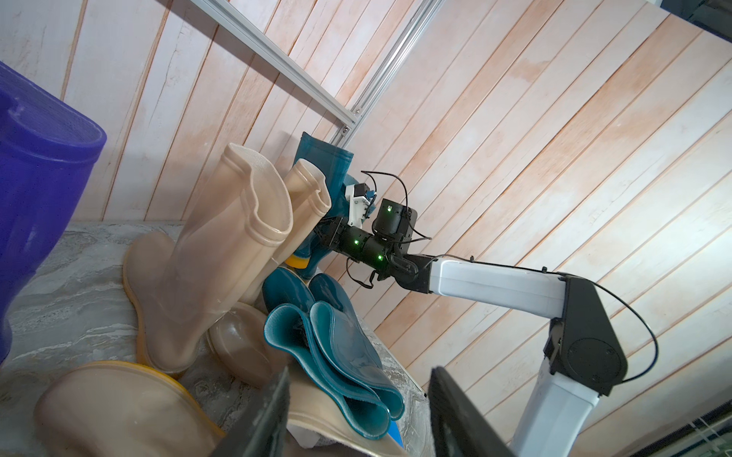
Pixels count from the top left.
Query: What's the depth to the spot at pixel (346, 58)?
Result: Its depth is about 61.7 centimetres.
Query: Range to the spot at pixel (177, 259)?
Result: Approximately 29.9 centimetres.
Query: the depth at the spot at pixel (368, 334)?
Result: 68.0 centimetres.
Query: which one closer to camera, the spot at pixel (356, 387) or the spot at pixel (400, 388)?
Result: Going with the spot at pixel (356, 387).
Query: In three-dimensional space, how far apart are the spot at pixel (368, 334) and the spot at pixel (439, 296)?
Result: ~22.0 centimetres
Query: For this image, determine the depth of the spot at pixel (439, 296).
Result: Somewhere near 71.0 centimetres.
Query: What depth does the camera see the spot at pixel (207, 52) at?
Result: The depth is 40.8 centimetres.
